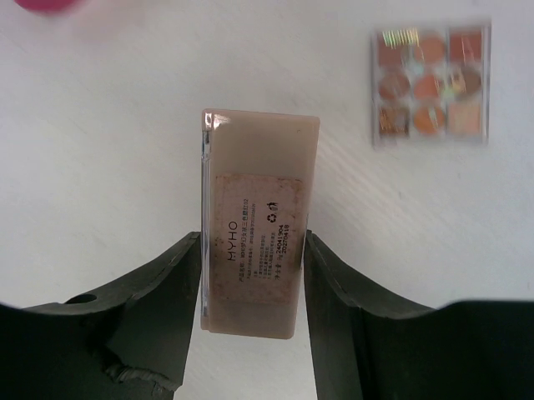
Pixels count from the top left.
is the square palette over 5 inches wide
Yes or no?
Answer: No.
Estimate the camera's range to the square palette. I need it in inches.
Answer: 7.8 inches.
